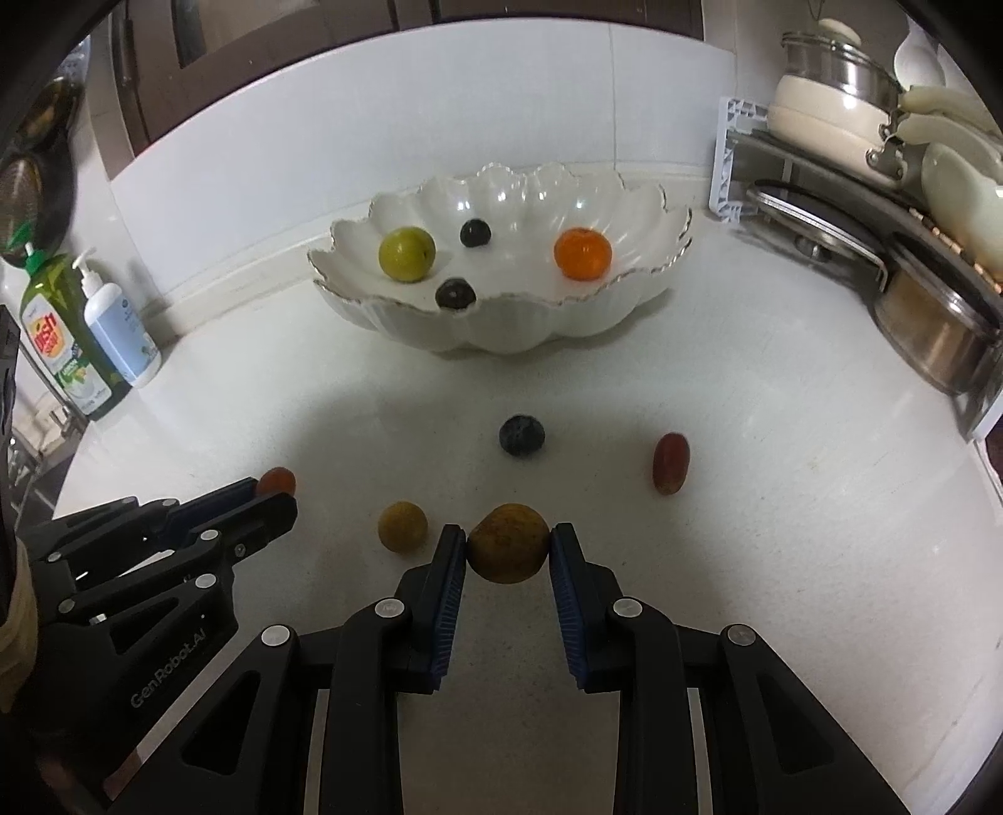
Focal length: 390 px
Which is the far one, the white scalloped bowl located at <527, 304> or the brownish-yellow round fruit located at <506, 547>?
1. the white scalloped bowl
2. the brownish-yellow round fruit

1

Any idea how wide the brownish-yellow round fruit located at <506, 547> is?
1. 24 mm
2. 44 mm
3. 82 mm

1

